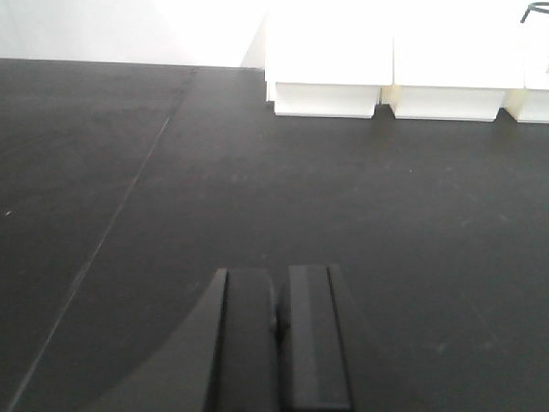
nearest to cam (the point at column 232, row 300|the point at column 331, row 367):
point at column 331, row 367
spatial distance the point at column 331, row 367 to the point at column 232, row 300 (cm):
2.9
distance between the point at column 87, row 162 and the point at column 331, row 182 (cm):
25.3
